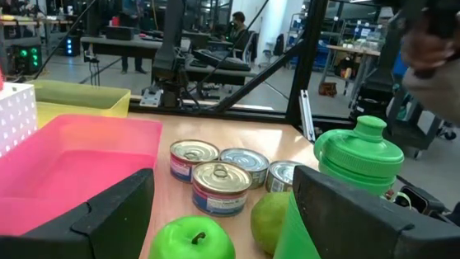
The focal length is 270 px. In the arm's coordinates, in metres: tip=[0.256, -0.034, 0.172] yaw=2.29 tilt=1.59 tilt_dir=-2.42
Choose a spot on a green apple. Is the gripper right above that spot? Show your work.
Green apple: at (191, 248)
Going straight down, the gripper lands: below the image
Error right in the image ≈ -0.004 m
Error up in the image ≈ 0.078 m
Image right, in the arm's axes = (cos(yaw), sin(yaw)) = (cos(2.29), sin(2.29)) = (-0.659, 0.752)
Image up, in the arm's axes = (-sin(yaw), cos(yaw)) = (-0.752, -0.659)
Move = error right × image right + error up × image up = -0.004 × (-0.659, 0.752) + 0.078 × (-0.752, -0.659) = (-0.056, -0.054) m
New position = tip + move = (0.256, -0.034) + (-0.056, -0.054) = (0.200, -0.088) m
Length of the move = √((-0.056)² + (-0.054)²) = 0.078 m
Lined up (within 0.02 m)? 0.078 ≥ 0.02, so no
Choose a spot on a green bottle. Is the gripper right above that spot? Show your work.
Green bottle: at (359, 158)
Going straight down, the gripper lands: below the image
Error right in the image ≈ 0.096 m
Error up in the image ≈ 0.058 m
Image right, in the arm's axes = (cos(yaw), sin(yaw)) = (cos(2.29), sin(2.29)) = (-0.659, 0.752)
Image up, in the arm's axes = (-sin(yaw), cos(yaw)) = (-0.752, -0.659)
Move = error right × image right + error up × image up = 0.096 × (-0.659, 0.752) + 0.058 × (-0.752, -0.659) = (-0.107, 0.034) m
New position = tip + move = (0.256, -0.034) + (-0.107, 0.034) = (0.149, 0.000) m
Length of the move = √((-0.107)² + 0.034²) = 0.112 m
Lined up (within 0.02 m)? 0.112 ≥ 0.02, so no
